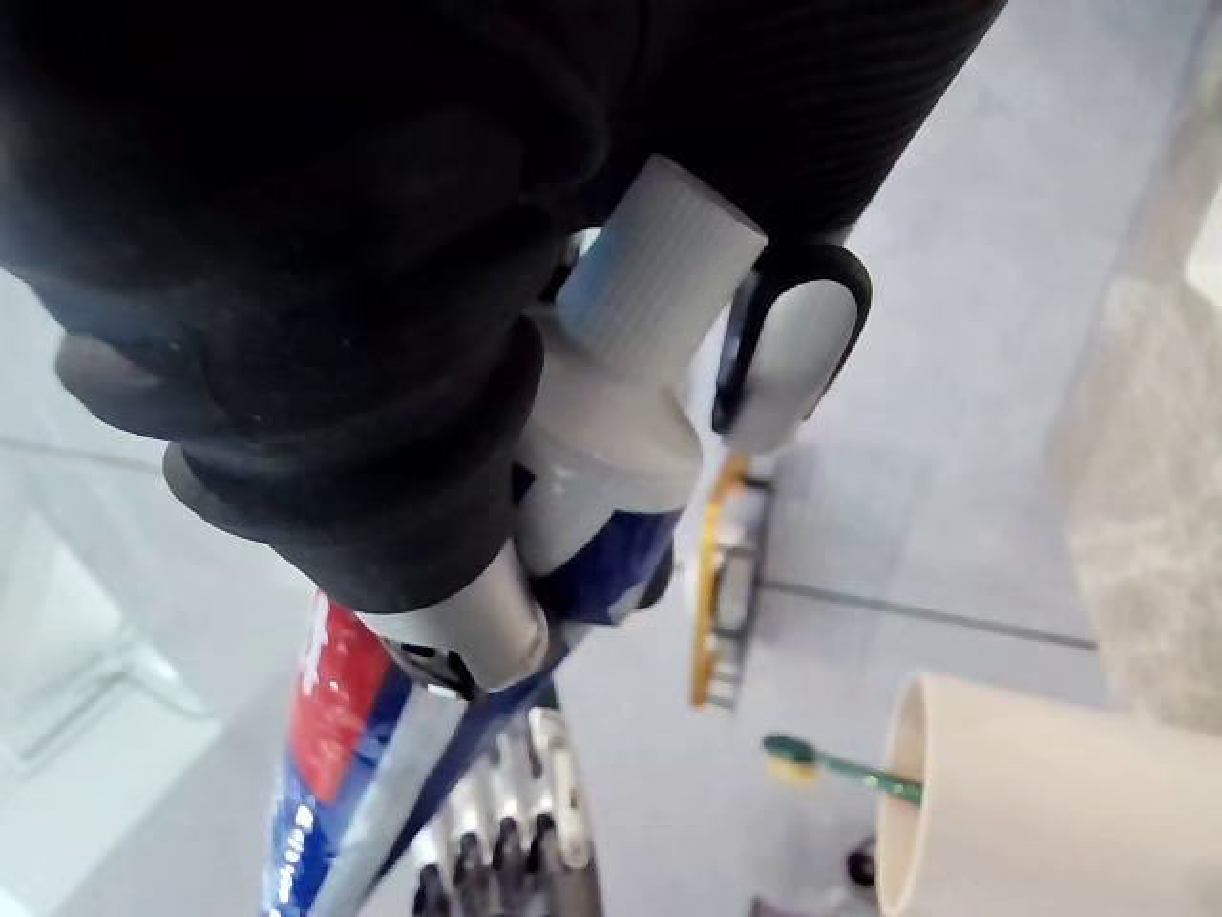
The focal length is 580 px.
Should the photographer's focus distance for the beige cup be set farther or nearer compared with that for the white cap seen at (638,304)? farther
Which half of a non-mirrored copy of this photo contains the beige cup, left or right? right
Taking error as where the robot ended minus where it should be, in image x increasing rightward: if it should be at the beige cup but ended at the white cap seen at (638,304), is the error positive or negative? negative
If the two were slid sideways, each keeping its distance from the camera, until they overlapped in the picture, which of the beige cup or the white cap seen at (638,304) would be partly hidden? the beige cup
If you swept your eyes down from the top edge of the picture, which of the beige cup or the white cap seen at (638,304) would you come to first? the white cap
